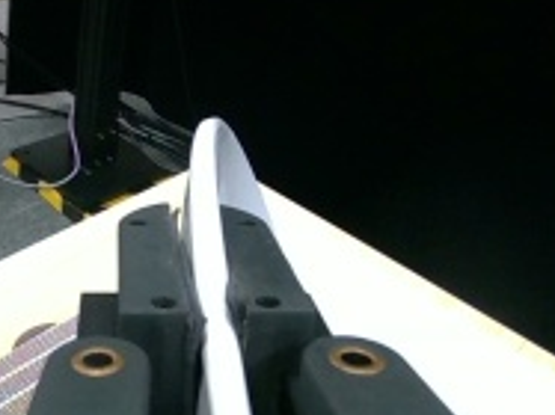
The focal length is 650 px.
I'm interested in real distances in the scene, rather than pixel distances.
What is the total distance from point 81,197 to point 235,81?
444 millimetres

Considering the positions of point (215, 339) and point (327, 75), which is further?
point (327, 75)

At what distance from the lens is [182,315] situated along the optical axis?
80mm

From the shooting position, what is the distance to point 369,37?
1144 mm

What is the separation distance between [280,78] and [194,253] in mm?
1199

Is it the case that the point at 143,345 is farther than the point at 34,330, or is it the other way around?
the point at 34,330

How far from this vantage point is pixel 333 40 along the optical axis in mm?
1180

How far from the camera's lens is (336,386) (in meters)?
0.070

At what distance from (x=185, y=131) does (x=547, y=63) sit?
2.437 feet

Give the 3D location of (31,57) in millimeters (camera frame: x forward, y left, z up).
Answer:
(1439, 577, 356)

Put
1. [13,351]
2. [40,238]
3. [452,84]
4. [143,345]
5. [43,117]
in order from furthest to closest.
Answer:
[43,117]
[40,238]
[452,84]
[13,351]
[143,345]

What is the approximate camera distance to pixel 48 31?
55.31 inches

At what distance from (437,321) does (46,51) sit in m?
1.273

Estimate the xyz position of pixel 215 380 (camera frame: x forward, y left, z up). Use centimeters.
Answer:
(7.8, 0.8, -2.1)

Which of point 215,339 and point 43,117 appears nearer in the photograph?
point 215,339

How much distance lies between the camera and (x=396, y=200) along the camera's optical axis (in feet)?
4.004

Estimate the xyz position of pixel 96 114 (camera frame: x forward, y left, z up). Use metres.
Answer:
(1.474, 0.426, 0.222)

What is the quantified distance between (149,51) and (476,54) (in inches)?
27.49

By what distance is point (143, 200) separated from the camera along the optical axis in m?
0.484

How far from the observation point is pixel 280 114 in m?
1.299

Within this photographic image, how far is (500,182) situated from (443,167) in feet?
0.294

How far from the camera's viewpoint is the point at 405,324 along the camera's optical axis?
0.416m

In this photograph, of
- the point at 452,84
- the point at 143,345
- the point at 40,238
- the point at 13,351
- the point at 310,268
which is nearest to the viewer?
the point at 143,345
